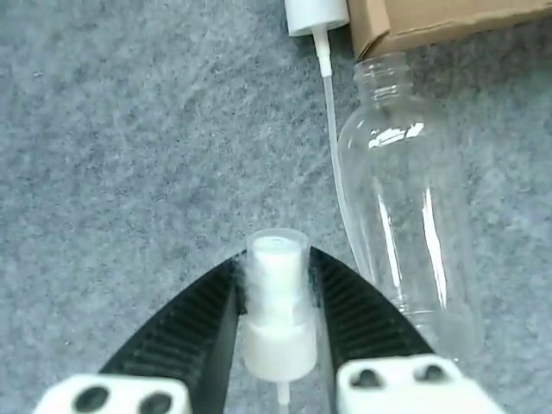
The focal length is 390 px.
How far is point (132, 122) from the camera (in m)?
0.17
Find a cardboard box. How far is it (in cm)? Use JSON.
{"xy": [385, 26], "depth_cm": 11.3}
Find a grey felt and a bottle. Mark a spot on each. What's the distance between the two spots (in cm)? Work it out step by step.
Grey felt: at (164, 137), depth ~ 16.7 cm
Bottle: at (399, 159), depth ~ 16.3 cm
Difference in the image plane ~ 10.0 cm
Depth difference = 16.7 - 16.3 = 0.4 cm
Total distance = sqrt(difference in the image plane**2 + depth difference**2) = sqrt(10.0**2 + 0.4**2) = 10.0 cm
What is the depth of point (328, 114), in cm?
16.1
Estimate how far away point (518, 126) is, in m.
0.16
